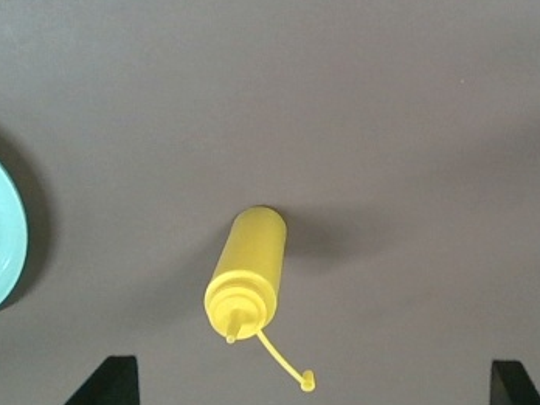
**Any idea how far the spot at pixel x=349, y=24 is from the spot at pixel x=449, y=124? Use mm.**
Roughly 119 millimetres

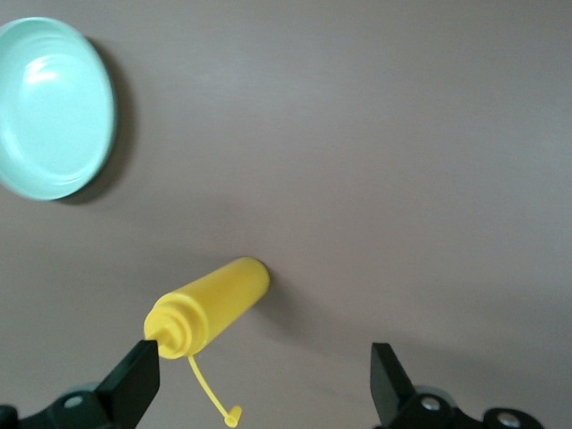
**Any idea how far the spot at pixel x=258, y=235 is from the spot at pixel x=358, y=207? Use mm.**
Roughly 107 millimetres

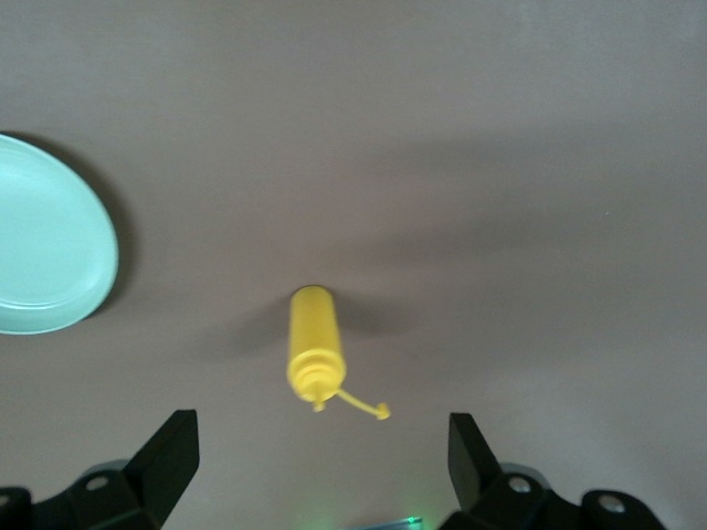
**Any idea how far the spot at pixel x=84, y=108 is from the spot at pixel x=347, y=250? Use mm.**
Roughly 280 millimetres

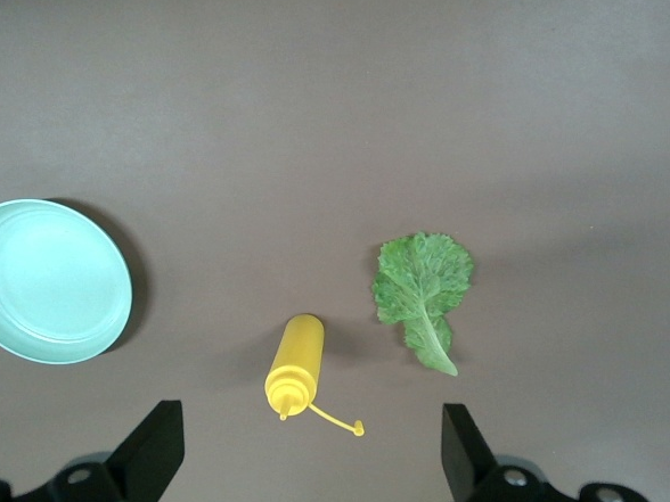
**Any idea how far the spot at pixel x=374, y=16 is from the spot at pixel x=106, y=355? Use mm.**
Roughly 507 millimetres

